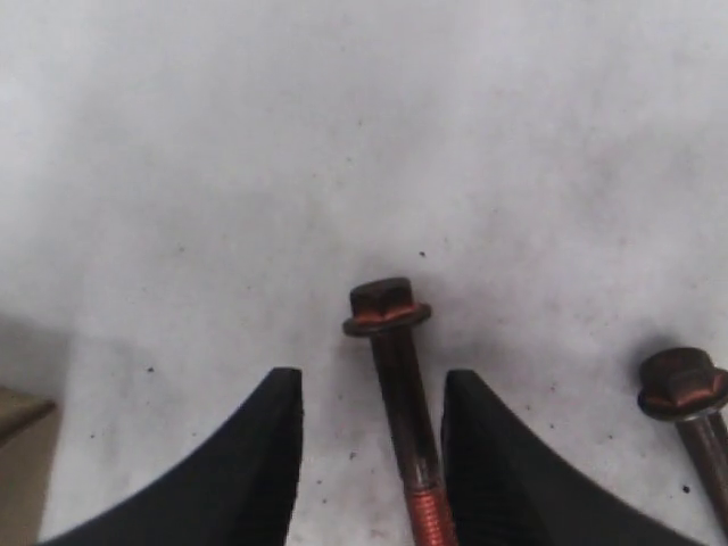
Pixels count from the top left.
Estimate the distance between the camera and the point at (x=64, y=291).
1: 89 mm
2: 217 mm
3: 139 mm

3

Please determine how far apart the point at (x=643, y=204) and the point at (x=612, y=349) are.
1: 36 mm
2: 67 mm

1

Find the depth of the point at (x=698, y=495).
1: 139 mm
2: 298 mm
3: 64 mm
4: 30 mm

1

